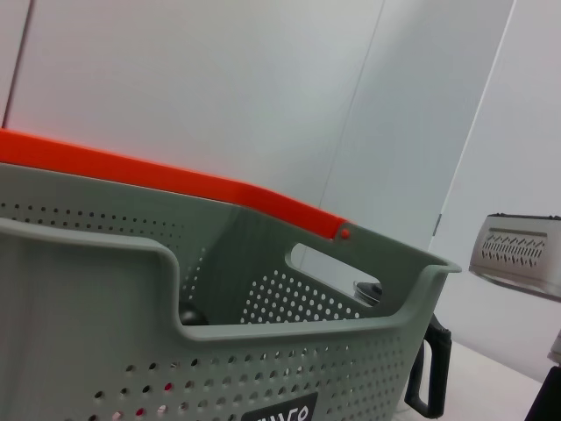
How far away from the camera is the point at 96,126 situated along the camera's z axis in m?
0.438

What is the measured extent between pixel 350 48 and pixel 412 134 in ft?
0.726

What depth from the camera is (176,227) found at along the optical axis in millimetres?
505

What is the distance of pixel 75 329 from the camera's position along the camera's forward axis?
18.9 centimetres

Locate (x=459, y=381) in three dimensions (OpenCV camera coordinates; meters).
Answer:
(0.256, 0.234, 0.748)

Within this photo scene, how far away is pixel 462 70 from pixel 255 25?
47.0cm

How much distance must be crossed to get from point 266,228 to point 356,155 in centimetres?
23.3

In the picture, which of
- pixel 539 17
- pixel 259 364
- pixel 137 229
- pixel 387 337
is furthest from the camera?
pixel 539 17

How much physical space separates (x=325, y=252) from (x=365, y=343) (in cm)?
18.0

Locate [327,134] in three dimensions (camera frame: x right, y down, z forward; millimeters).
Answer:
(65, -98, 658)

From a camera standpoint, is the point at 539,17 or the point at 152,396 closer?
the point at 152,396

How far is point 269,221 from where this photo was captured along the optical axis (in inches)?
21.15

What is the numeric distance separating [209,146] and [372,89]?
27.3cm

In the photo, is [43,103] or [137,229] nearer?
[43,103]

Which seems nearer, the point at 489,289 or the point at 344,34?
the point at 344,34

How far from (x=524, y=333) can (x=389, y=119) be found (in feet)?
1.448

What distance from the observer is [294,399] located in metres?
0.288

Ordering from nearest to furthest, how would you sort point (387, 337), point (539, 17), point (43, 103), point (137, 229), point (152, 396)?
1. point (152, 396)
2. point (387, 337)
3. point (43, 103)
4. point (137, 229)
5. point (539, 17)

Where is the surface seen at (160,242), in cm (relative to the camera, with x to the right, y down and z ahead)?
(-10.6, 2.7, 49.9)

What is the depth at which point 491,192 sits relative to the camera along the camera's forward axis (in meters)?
0.946

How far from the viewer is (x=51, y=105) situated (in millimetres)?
408

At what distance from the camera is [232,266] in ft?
1.781

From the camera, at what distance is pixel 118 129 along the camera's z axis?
0.453m
